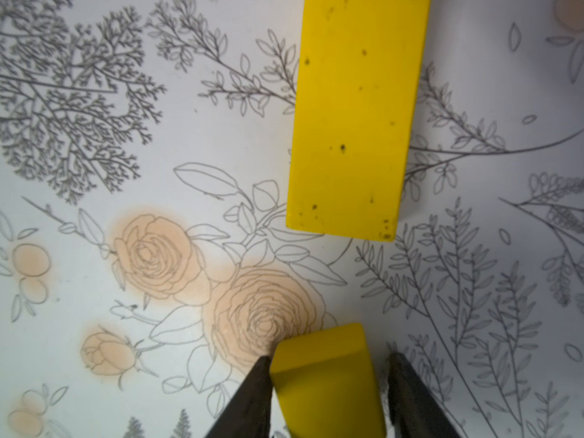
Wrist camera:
How far is the yellow block at pixel x=326, y=391 from where the picture was taken, in centimeters?
~8.3cm
I need to know: is point x=367, y=219 over 3cm from the camera?
yep
Point x=78, y=418 is how far from the camera, in centimeters?
~11.9cm
What's the camera's distance to point x=417, y=67, in centimeters?
~6.4cm
Guess how far point x=306, y=179 is from the lens. Report lengths in centimeters.
~7.4cm
Estimate the real-world distance between point x=174, y=313 and the yellow block at pixel x=326, y=391. Report lengths in centimeters.
~5.8cm
Find the distance between point x=350, y=372 and point x=78, y=418. Report lengths in centimeters.
~10.9cm
What's the distance from my viewpoint to point x=385, y=21, in centimeters?
~6.4cm
